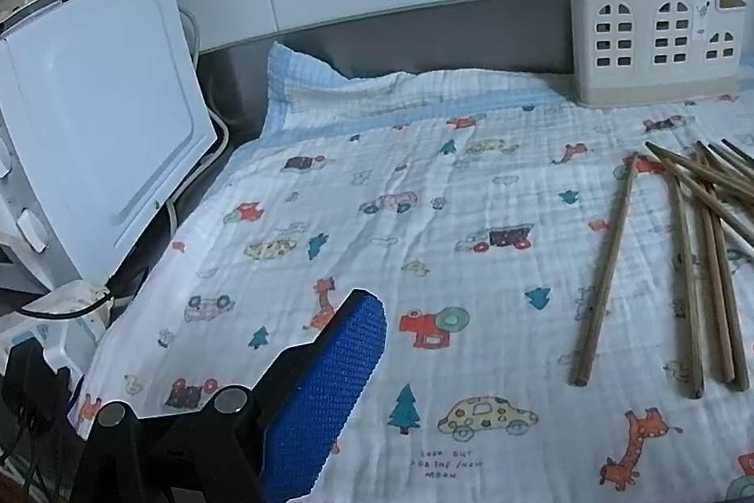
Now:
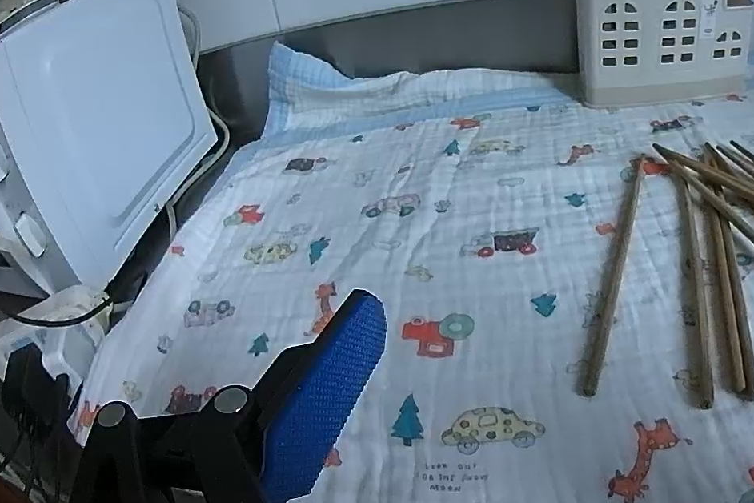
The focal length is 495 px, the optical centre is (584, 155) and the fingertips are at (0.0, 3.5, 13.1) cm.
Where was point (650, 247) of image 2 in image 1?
[642, 243]
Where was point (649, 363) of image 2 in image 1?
[640, 354]
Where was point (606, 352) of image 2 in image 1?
[598, 344]
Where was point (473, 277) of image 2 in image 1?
[469, 272]
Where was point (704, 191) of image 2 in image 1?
[696, 188]
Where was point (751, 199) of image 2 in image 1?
[742, 196]
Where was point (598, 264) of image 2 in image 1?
[591, 260]
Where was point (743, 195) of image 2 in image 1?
[734, 193]
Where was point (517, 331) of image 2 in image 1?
[512, 325]
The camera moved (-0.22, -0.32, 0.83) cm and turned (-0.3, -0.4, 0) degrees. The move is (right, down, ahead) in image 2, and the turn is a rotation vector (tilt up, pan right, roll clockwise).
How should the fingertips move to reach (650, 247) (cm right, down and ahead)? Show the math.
Match in image 1: (642, 243)
Lens distortion: small
Without the rotation = (642, 243) rotated by (0.3, 0.4, 0) degrees = (645, 240)
Shift in y = 240 - 247 = -7 px, too small to triangulate
Estimated depth ≈ 33.8 cm
Right of the camera ≈ 4.6 cm
Down from the camera ≈ 6.4 cm
Offset = (right, down, depth) - fingertips = (4.6, 6.4, 33.8) - (0.0, 3.5, 13.1) = (4.6, 2.9, 20.7) cm
If I closed now, would that point be between the fingertips? no
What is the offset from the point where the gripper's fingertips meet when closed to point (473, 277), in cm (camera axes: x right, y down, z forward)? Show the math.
Match in image 1: (469, 272)
Lens distortion: small
Without the rotation = (469, 272) rotated by (0.3, 0.4, 0) degrees = (473, 269)
Shift in y = 269 - 277 = -8 px, too small to triangulate
Estimated depth ≈ 31.7 cm
Right of the camera ≈ -7.4 cm
Down from the camera ≈ 8.1 cm
Offset = (right, down, depth) - fingertips = (-7.4, 8.1, 31.7) - (0.0, 3.5, 13.1) = (-7.4, 4.6, 18.6) cm
If I closed now, would that point be between the fingertips? no
